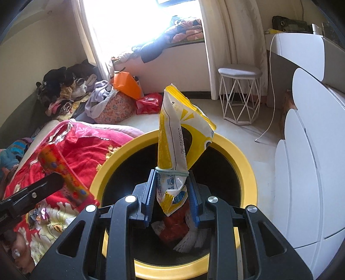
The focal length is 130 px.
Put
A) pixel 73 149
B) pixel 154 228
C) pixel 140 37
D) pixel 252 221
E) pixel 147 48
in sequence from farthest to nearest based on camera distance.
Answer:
1. pixel 140 37
2. pixel 147 48
3. pixel 73 149
4. pixel 154 228
5. pixel 252 221

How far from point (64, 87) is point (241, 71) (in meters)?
1.950

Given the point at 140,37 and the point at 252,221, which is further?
the point at 140,37

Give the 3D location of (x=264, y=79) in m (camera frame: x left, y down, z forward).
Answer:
(-0.814, -0.547, 0.861)

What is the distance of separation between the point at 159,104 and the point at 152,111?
110 mm

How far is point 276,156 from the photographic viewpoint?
1.947 ft

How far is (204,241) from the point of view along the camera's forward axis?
254mm

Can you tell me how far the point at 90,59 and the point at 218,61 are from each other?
1.728 metres

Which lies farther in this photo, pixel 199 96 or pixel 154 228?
pixel 199 96

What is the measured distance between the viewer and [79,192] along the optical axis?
10.7cm

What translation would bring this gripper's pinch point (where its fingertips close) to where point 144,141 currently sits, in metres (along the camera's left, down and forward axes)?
(0.058, -0.036, 0.143)

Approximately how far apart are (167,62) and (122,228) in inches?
59.36

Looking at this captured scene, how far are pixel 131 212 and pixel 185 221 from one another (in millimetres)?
286

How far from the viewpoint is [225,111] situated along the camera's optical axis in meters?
1.006

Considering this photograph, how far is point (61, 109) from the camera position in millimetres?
1241

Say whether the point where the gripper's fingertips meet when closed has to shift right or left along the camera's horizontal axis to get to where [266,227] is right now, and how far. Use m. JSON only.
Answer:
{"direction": "right", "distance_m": 0.050}

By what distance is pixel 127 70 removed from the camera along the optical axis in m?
1.516

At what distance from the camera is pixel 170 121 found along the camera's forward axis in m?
0.111

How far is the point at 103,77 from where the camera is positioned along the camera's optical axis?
1.544 meters

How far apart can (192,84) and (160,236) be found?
4.620 ft

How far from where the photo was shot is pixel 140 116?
1.476 metres

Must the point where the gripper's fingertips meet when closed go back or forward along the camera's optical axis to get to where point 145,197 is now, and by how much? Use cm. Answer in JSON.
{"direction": "back", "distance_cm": 4.8}

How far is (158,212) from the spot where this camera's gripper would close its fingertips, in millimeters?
253

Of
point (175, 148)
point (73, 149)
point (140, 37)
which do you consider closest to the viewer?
point (175, 148)

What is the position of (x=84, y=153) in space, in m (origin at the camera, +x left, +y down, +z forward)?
(0.246, 0.034, 0.310)

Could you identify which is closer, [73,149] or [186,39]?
[73,149]

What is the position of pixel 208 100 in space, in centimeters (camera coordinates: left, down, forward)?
(-39.8, -44.0, 135.0)
